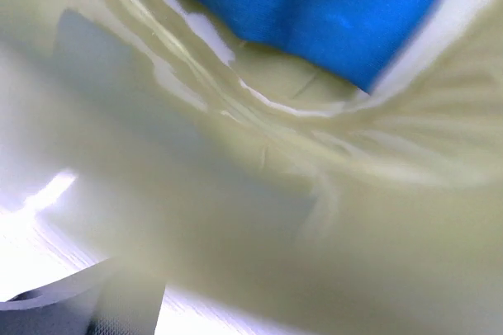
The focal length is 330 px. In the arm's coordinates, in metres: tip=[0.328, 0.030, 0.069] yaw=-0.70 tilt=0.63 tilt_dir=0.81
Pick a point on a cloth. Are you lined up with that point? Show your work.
Cloth: at (351, 37)
Where the gripper would land if lowered straight down: (254, 206)
Error right in the picture ~ 0.052 m
Error up in the picture ~ 0.098 m
Picture right, in the arm's axes = (cos(yaw), sin(yaw)) = (cos(-0.70), sin(-0.70)) = (0.765, -0.644)
Picture up, in the arm's axes = (-sin(yaw), cos(yaw)) = (0.644, 0.765)
Move = error right * picture right + error up * picture up = 0.052 * (0.765, -0.644) + 0.098 * (0.644, 0.765) = (0.103, 0.041) m
Goal = tip + move = (0.328, 0.030) + (0.103, 0.041) = (0.431, 0.071) m
Distance to move = sqrt(0.103**2 + 0.041**2) = 0.111 m
Lined up (within 0.02 m)? 0.111 >= 0.02, so no
